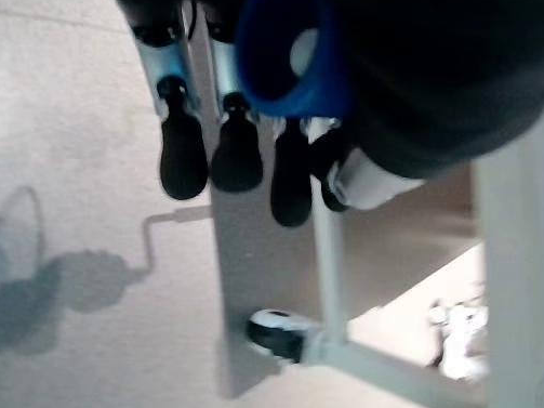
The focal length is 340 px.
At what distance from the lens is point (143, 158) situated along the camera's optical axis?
20.45 inches

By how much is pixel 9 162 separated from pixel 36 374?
0.861 ft

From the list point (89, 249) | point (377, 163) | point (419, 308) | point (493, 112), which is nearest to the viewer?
point (493, 112)

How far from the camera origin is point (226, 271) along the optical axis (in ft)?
1.922

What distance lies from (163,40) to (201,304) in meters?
0.497

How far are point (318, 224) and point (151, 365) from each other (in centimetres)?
33.0

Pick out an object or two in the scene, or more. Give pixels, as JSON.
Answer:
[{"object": "blue handle", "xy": [283, 48]}]

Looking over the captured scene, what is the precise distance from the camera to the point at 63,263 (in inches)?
17.45

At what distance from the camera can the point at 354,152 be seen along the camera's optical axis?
9.1 cm

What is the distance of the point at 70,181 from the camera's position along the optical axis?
18.10 inches

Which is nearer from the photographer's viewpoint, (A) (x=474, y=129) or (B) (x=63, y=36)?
(A) (x=474, y=129)

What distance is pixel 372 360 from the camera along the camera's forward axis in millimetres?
470

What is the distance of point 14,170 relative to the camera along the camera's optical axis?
0.425 metres

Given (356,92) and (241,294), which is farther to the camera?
(241,294)

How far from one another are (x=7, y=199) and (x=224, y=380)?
0.417 meters

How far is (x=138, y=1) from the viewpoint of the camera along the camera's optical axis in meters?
0.097

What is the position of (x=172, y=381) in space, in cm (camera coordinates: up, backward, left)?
(-27.8, -51.5, 15.6)

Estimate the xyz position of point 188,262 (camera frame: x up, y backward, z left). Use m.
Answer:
(-0.095, -0.546, 0.136)
